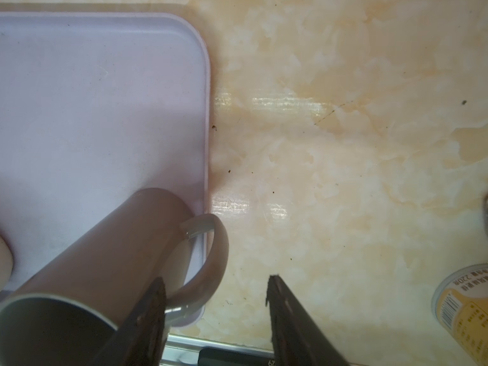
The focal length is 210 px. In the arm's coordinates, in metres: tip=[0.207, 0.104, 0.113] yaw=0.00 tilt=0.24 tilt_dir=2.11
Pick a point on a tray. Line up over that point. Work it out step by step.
Tray: at (60, 111)
Spot straight below the gripper: (218, 265)
Offset right in the image ≈ -0.148 m
Offset up in the image ≈ 0.070 m
Image right, in the arm's axes = (cos(yaw), sin(yaw)) = (cos(0.00), sin(0.00)) = (1.000, 0.000)
Image up, in the arm's axes = (-sin(yaw), cos(yaw)) = (0.000, 1.000)
Move = offset right × image right + offset up × image up = -0.148 × (1.000, 0.000) + 0.070 × (0.000, 1.000) = (-0.148, 0.070) m
Target = tip + move = (0.207, 0.104) + (-0.148, 0.070) = (0.059, 0.174) m
Distance to move = √((-0.148)² + 0.070²) = 0.164 m
Lined up before moving (within 0.02 m)? 0.164 ≥ 0.02, so no
